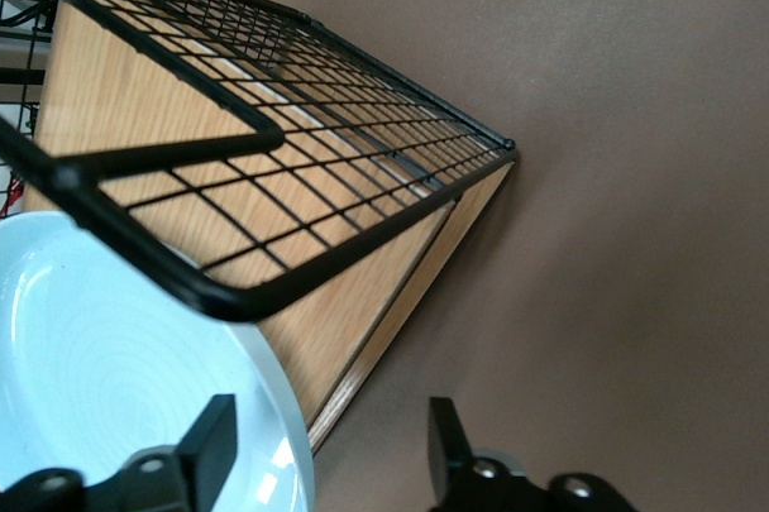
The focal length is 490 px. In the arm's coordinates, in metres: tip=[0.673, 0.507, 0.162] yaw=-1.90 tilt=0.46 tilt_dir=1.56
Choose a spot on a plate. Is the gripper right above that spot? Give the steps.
Plate: at (87, 369)
Where the gripper would land: (458, 276)
Error right in the picture ≈ -0.121 m
Error up in the picture ≈ -0.008 m
Picture right, in the arm's axes = (cos(yaw), sin(yaw)) = (cos(-1.90), sin(-1.90)) = (-0.323, -0.946)
Picture up, in the arm's axes = (-sin(yaw), cos(yaw)) = (0.946, -0.323)
Move = error right × picture right + error up × picture up = -0.121 × (-0.323, -0.946) + (-0.008) × (0.946, -0.323) = (0.032, 0.117) m
New position = tip + move = (0.673, 0.507) + (0.032, 0.117) = (0.705, 0.624) m
Distance to move = √(0.032² + 0.117²) = 0.121 m
Lined up (within 0.02 m)? 0.121 ≥ 0.02, so no
